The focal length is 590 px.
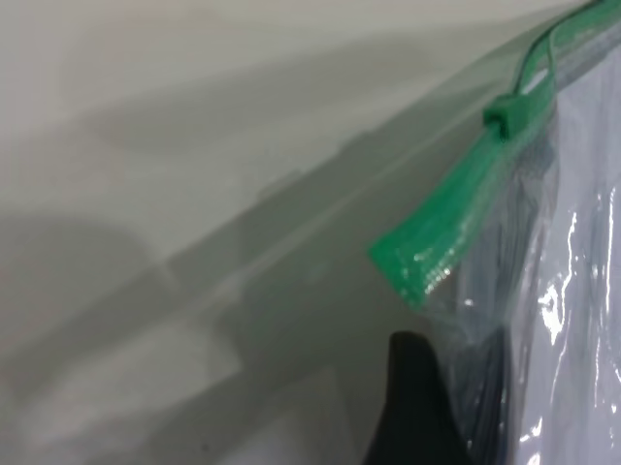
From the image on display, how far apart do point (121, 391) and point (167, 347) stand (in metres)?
0.013

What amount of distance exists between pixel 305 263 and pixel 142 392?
54 millimetres

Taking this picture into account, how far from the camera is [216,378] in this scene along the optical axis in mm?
141

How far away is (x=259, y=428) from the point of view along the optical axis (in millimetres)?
146

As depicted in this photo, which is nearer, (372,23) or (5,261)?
(5,261)

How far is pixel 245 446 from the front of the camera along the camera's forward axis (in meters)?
0.143

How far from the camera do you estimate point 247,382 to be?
146mm

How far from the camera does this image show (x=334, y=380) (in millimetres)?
162

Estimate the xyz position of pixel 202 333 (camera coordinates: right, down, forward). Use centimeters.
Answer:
(-2.7, 2.2, 14.0)

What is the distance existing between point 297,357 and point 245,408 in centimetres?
1.9

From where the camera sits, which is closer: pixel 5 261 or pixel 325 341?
pixel 5 261

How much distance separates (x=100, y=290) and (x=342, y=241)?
69 millimetres

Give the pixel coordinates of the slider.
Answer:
(513,111)

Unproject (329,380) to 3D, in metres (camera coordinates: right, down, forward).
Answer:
(0.003, 0.038, 0.161)

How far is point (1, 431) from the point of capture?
0.111 metres

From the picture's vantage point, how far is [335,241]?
0.552ft

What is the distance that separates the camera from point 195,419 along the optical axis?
136 mm

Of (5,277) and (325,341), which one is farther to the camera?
(325,341)
